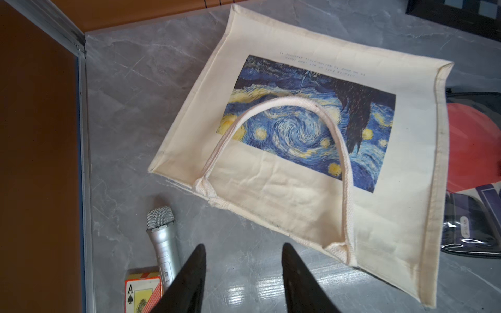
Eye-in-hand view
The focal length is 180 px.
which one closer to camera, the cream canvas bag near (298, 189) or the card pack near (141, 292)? the cream canvas bag
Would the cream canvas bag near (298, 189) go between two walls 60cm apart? yep
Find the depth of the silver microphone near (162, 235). 29.9cm
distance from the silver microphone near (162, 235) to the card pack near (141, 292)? 10.3cm
